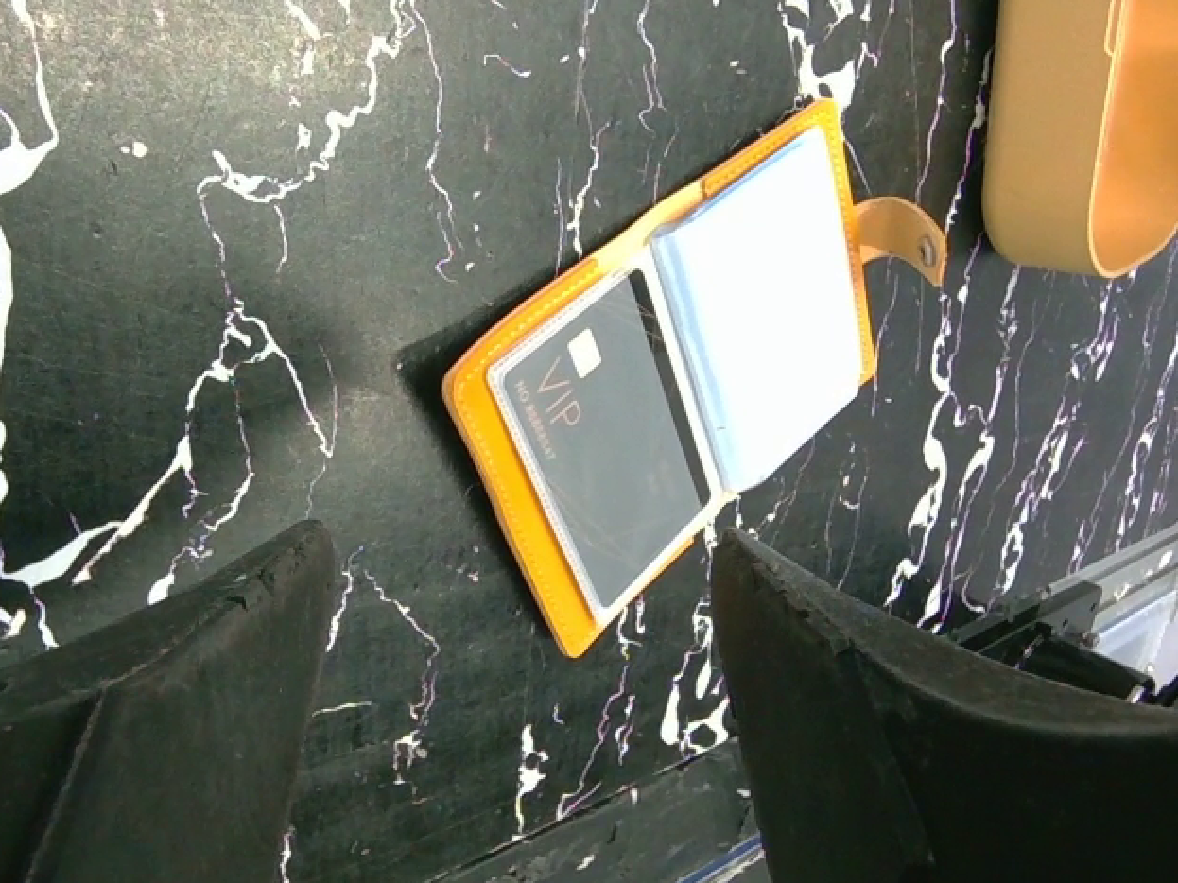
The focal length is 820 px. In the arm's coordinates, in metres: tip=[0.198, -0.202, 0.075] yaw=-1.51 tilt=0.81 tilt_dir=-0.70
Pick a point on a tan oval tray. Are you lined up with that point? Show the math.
Tan oval tray: pixel (1110, 46)
Going straight down, the gripper lands at: (371, 450)
Gap right in the picture ≈ 0.243 m
Gap up in the picture ≈ 0.102 m
Picture right, in the arm's axes = (cos(yaw), sin(yaw)) = (cos(-1.51), sin(-1.51)) = (0.061, -0.998)
Picture up, in the arm's axes = (-sin(yaw), cos(yaw)) = (0.998, 0.061)
Move = gap right · picture right + gap up · picture up = 0.243 · (0.061, -0.998) + 0.102 · (0.998, 0.061) = (0.117, -0.236) m
New position = tip + move = (0.198, -0.202) + (0.117, -0.236) = (0.315, -0.438) m
Distance to move = √(0.117² + (-0.236)²) = 0.263 m
Lined up (within 0.02 m)? 0.263 ≥ 0.02, so no
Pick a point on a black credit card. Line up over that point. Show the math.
Black credit card: pixel (589, 388)
Going straight down, the gripper lands at: (371, 450)
Gap right in the picture ≈ 0.059 m
Gap up in the picture ≈ 0.008 m
Picture right, in the arm's axes = (cos(yaw), sin(yaw)) = (cos(-1.51), sin(-1.51)) = (0.061, -0.998)
Picture up, in the arm's axes = (-sin(yaw), cos(yaw)) = (0.998, 0.061)
Move = gap right · picture right + gap up · picture up = 0.059 · (0.061, -0.998) + 0.008 · (0.998, 0.061) = (0.012, -0.058) m
New position = tip + move = (0.198, -0.202) + (0.012, -0.058) = (0.210, -0.260) m
Distance to move = √(0.012² + (-0.058)²) = 0.059 m
Lined up before the move (within 0.02 m)? 0.059 ≥ 0.02, so no
